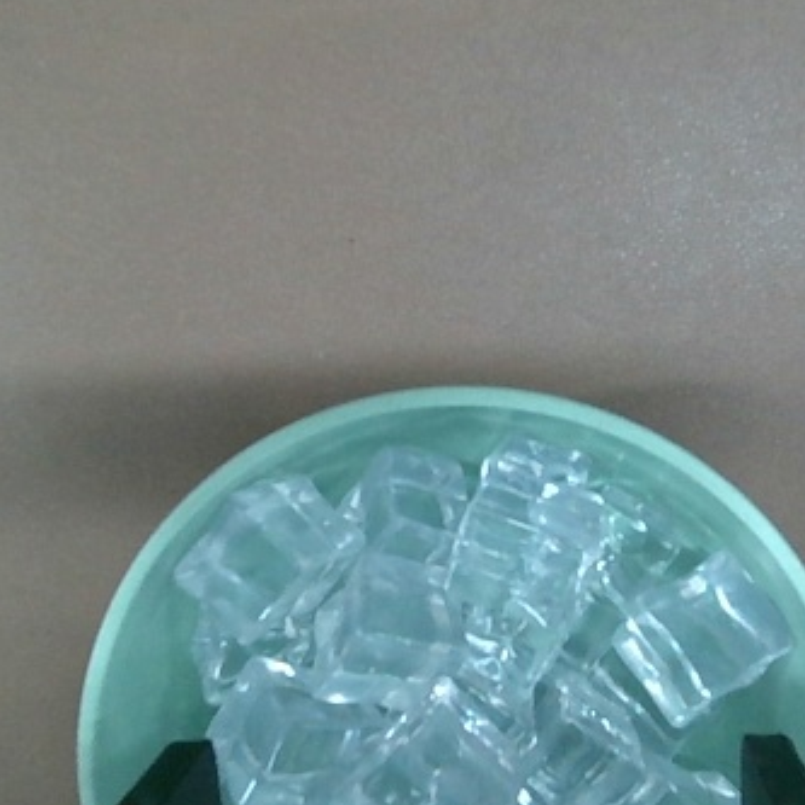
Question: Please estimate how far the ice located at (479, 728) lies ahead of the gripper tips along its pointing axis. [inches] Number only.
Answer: 0.5

